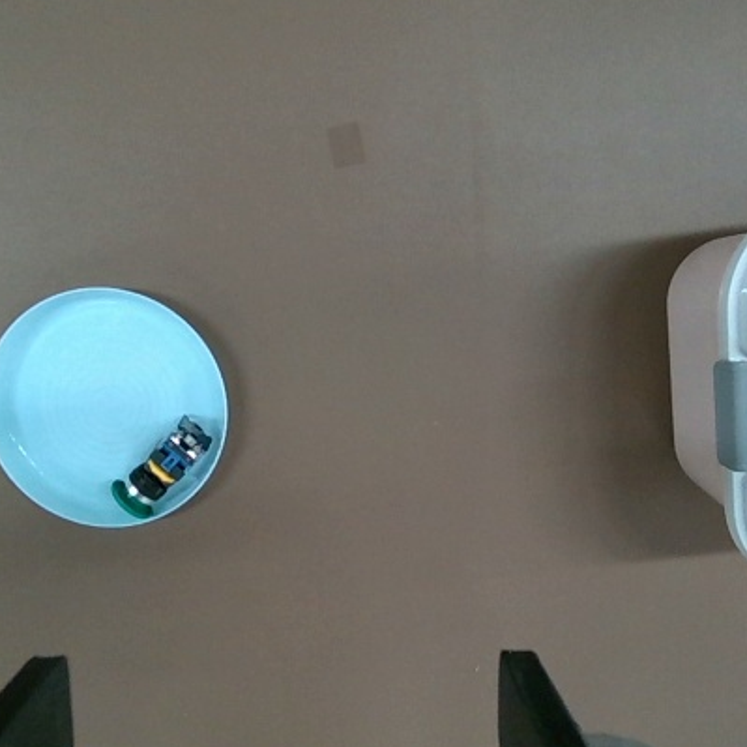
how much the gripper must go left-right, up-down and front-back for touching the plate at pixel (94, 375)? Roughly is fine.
That's 7 inches to the left, 2 inches up and 16 inches forward.
